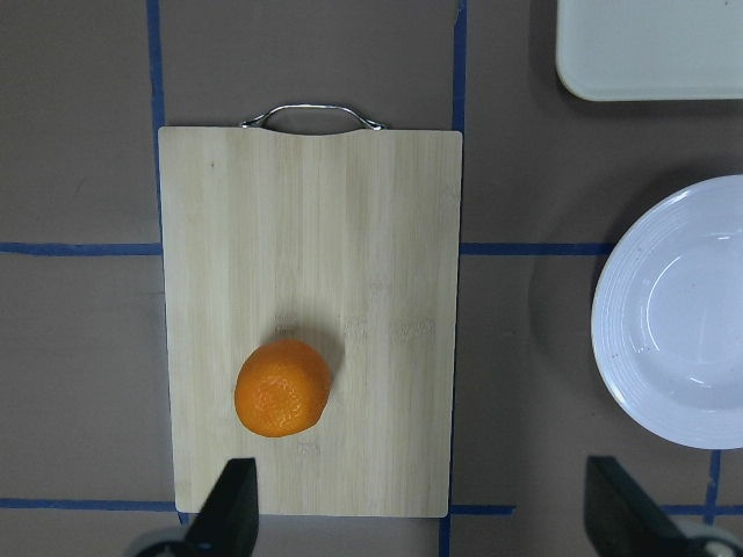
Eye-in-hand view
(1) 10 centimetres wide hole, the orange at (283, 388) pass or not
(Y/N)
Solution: Y
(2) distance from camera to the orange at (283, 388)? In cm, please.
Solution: I'd say 39.1 centimetres.
